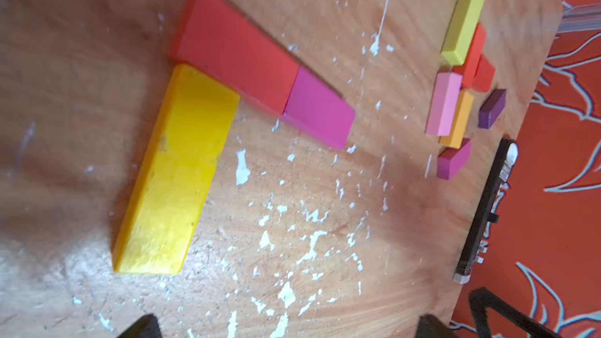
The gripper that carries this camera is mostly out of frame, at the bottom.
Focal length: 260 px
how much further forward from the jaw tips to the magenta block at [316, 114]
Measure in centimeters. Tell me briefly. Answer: I'd say 9.9 centimeters.
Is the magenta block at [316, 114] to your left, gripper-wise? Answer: No.
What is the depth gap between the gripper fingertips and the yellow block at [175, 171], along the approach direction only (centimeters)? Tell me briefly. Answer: 4.5 centimeters.
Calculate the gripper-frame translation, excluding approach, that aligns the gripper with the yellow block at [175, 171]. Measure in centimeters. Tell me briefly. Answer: 5.0 centimeters left and 3.7 centimeters up, then it's aligned.
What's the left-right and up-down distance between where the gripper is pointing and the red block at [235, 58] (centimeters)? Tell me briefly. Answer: That's 2.3 centimeters left and 8.0 centimeters up.
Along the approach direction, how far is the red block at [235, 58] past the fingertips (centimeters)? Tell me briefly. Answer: Close to 7.1 centimeters.
